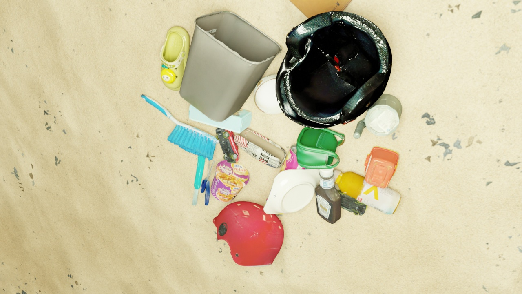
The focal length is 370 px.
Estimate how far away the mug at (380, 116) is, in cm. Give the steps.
Opposite edges: (390, 94), (356, 138)
Real size ≈ 13.9 cm
Apparent size = √((390 − 356)² + (138 − 94)²) = 56 px
Depth = focal length × real size ÷ apparent size = 370 × 13.9 ÷ 56 = 91.8 cm
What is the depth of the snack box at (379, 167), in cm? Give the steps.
Opposite edges: (385, 148), (374, 185)
Real size ≈ 10.2 cm
Apparent size = √((385 − 374)² + (185 − 148)²) = 39 px
Depth = focal length × real size ÷ apparent size = 370 × 10.2 ÷ 39 = 96.8 cm
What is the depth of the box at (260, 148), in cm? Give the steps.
Opposite edges: (236, 134), (283, 162)
Real size ≈ 16.1 cm
Apparent size = √((283 − 236)² + (162 − 134)²) = 55 px
Depth = focal length × real size ÷ apparent size = 370 × 16.1 ÷ 55 = 108.3 cm
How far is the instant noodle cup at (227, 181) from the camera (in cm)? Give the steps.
Opposite edges: (235, 162), (225, 202)
Real size ≈ 12.7 cm
Apparent size = √((235 − 225)² + (202 − 162)²) = 41 px
Depth = focal length × real size ÷ apparent size = 370 × 12.7 ÷ 41 = 114.6 cm
